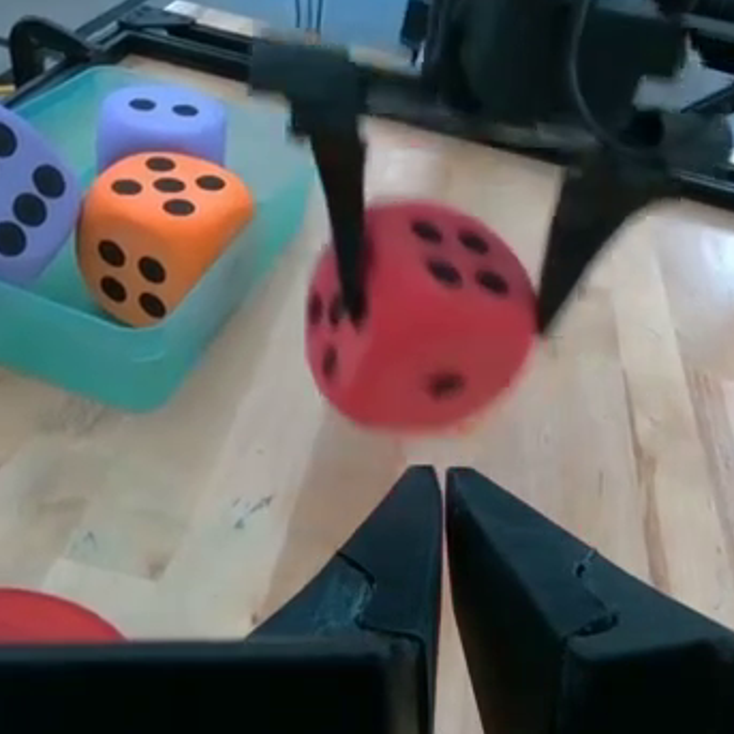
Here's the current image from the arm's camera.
Would you need to subtract from the orange die at x=165, y=204's x-coordinate to reach the centre's x? -> No.
True or false: from the camera, it is false that the red die at x=411, y=369 is right of the orange die at x=165, y=204? -> False.
Suppose the teal tray at x=33, y=328 gets flicked horizontally so it crosses the whole picture before leaving. Does it go left or right? -> Right.
